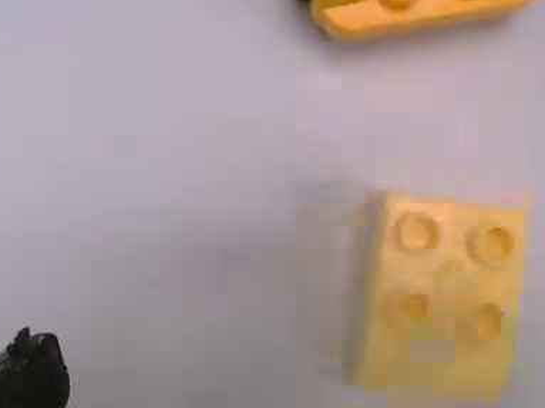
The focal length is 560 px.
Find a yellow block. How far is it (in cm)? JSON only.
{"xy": [440, 293], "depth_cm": 11.8}
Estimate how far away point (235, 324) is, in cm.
13.7
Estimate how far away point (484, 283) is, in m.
0.118
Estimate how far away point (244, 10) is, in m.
0.141
